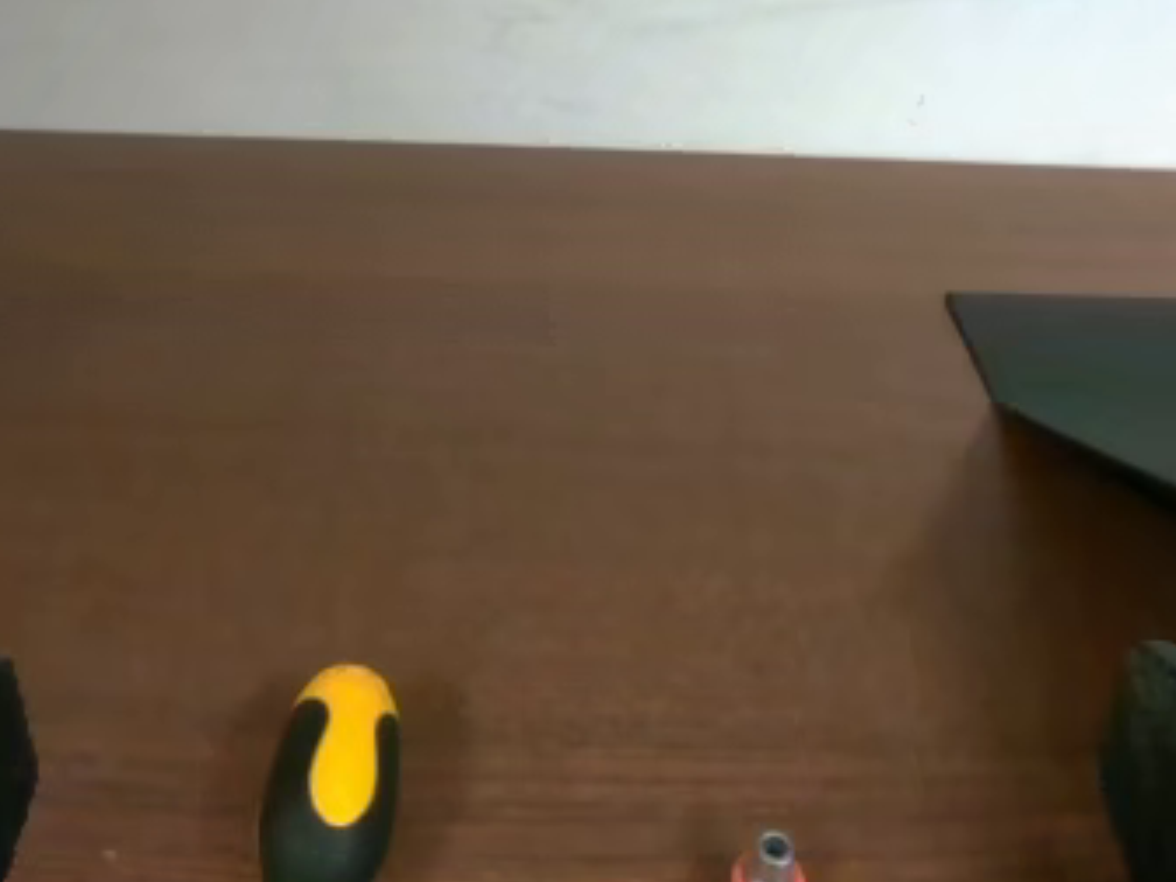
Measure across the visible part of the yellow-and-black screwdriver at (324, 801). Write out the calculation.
Real size ≈ 2.7 cm
Edge pixels: (267, 794), (392, 810)
Size in the image = √((392 − 267)² + (810 − 794)²) = 126 px
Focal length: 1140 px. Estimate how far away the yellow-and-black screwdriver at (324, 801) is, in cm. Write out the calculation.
Depth = focal length × real size ÷ size in the image = 1140 × 2.7 ÷ 126 = 24.4 cm
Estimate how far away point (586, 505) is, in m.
0.375
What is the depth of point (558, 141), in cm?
62.7
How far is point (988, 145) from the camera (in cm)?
61.6
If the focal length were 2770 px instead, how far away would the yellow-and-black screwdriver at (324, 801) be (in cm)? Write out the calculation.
Depth = focal length × real size ÷ size in the image = 2770 × 2.7 ÷ 126 = 59.4 cm
